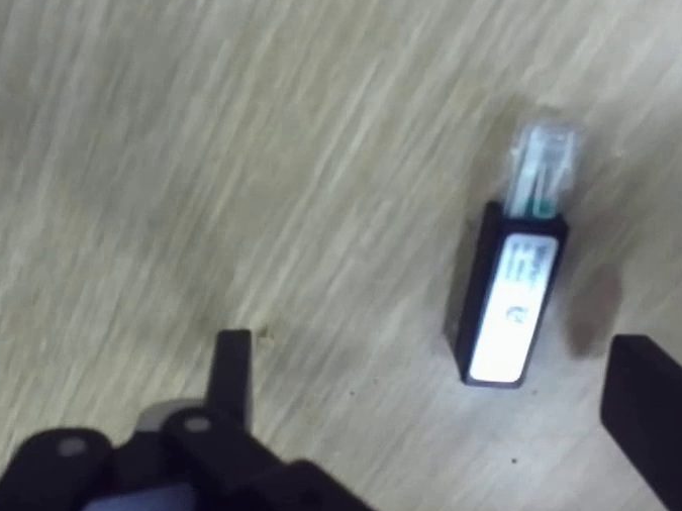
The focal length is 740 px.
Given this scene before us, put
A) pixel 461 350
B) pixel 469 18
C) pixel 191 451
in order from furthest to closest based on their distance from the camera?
pixel 461 350 → pixel 469 18 → pixel 191 451

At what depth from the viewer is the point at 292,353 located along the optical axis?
16.4 centimetres

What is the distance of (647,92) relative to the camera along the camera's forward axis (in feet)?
0.465

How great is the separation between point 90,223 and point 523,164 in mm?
86

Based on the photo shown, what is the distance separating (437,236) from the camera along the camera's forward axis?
15.3 centimetres

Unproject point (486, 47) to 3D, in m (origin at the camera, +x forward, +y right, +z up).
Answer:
(0.137, 0.026, 0.037)

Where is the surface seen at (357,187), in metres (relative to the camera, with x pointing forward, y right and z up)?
(0.147, 0.003, 0.013)

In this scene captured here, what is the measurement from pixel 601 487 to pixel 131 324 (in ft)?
0.391

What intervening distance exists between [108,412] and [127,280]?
3.6cm

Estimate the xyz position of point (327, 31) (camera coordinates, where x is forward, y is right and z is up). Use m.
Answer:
(0.134, -0.003, 0.040)

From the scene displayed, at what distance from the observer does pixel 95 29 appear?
13.3cm

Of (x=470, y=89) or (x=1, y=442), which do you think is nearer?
(x=470, y=89)

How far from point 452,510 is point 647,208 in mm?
87

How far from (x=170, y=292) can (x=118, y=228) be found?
0.68 inches

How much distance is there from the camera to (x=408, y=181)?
147 mm

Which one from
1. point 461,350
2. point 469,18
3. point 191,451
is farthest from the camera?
point 461,350

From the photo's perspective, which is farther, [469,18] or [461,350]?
[461,350]

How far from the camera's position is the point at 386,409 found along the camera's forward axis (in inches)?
6.72

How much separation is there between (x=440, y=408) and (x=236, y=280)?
0.056 metres

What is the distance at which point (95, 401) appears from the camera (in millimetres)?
168

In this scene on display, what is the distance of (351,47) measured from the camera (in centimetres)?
13.6

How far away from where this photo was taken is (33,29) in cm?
13.3

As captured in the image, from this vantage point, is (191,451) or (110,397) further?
(110,397)
